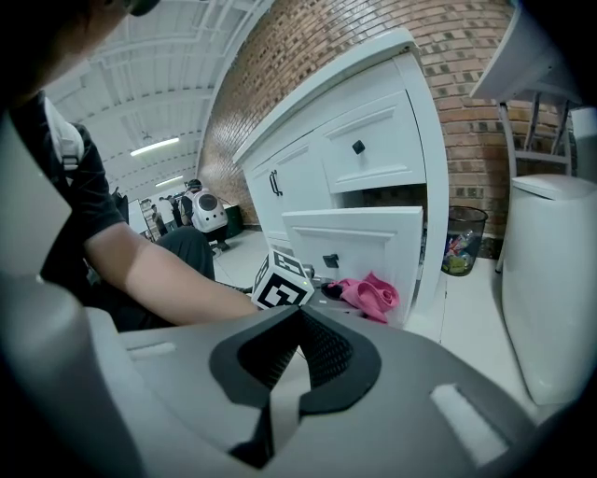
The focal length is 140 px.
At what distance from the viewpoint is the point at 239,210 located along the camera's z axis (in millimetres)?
2559

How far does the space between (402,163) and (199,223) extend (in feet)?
5.68

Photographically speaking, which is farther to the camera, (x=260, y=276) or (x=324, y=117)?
(x=324, y=117)

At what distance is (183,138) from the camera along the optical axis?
2.96 metres

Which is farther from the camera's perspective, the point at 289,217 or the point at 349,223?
the point at 289,217

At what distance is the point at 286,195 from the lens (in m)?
0.65

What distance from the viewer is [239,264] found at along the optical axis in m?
1.23

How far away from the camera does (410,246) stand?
0.16m

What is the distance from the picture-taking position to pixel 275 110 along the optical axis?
0.42 metres

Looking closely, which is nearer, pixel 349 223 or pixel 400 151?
pixel 349 223

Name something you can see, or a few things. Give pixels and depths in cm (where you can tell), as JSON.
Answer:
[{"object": "cloth", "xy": [370, 293], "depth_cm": 20.1}, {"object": "small waste bin", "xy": [459, 238]}]

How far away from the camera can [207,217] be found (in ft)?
4.42

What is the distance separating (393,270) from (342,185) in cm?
31.2

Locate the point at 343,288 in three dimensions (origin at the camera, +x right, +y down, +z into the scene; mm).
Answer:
(80, 94, 247)

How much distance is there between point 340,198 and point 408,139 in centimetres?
28.6

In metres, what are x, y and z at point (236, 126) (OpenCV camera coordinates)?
(-0.903, -1.561, 1.581)

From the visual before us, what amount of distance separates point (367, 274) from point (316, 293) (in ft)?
0.32

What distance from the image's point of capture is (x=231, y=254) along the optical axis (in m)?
1.54
